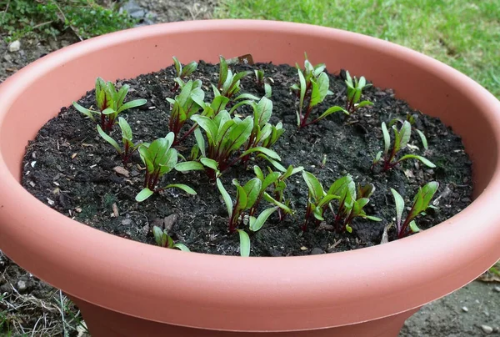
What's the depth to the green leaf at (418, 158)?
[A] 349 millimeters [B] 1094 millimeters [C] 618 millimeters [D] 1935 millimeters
C
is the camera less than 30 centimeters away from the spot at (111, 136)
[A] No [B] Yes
A
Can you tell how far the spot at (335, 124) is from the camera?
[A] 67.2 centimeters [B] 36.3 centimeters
A
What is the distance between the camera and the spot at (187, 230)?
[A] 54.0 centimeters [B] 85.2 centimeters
A
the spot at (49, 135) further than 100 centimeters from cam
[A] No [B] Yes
A
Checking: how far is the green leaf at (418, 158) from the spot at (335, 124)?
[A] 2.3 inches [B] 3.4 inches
B
